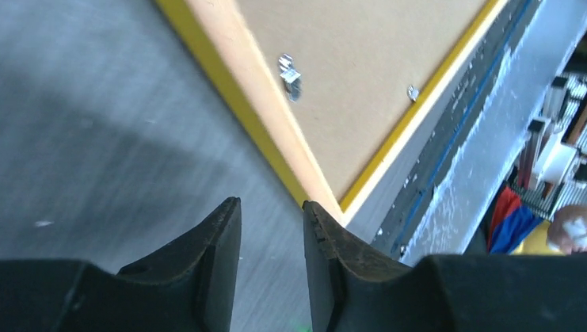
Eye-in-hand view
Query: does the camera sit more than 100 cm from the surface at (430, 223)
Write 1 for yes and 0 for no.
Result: 0
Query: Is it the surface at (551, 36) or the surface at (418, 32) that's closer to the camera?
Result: The nearer one is the surface at (418, 32).
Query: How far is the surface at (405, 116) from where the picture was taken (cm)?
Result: 25.9 cm or so.
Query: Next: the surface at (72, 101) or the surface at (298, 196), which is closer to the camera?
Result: the surface at (72, 101)
